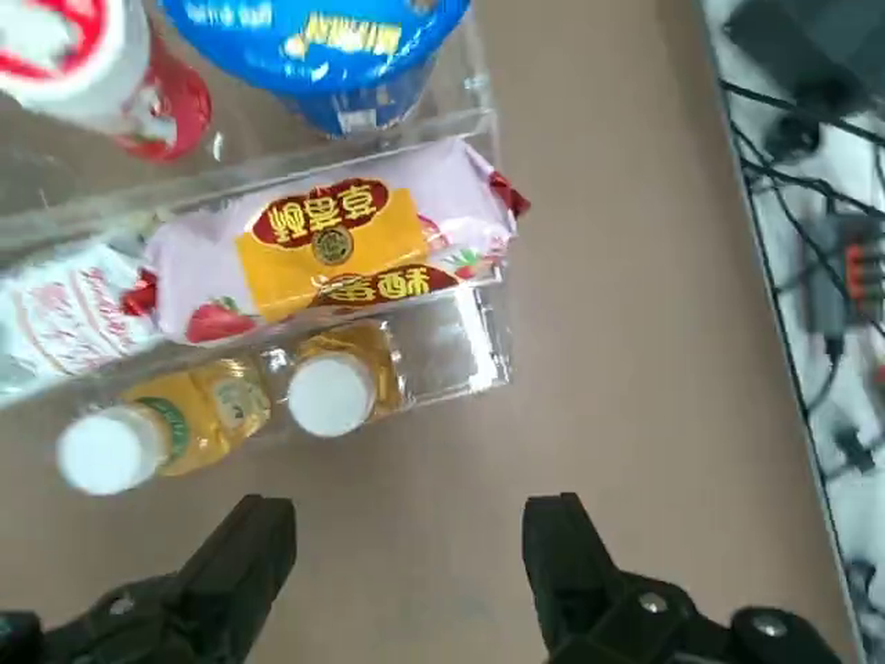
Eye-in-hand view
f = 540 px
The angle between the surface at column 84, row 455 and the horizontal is 2 deg.
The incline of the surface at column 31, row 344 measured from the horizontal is 17 deg.
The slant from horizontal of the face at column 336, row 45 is 20 deg.
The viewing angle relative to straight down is 4 deg.
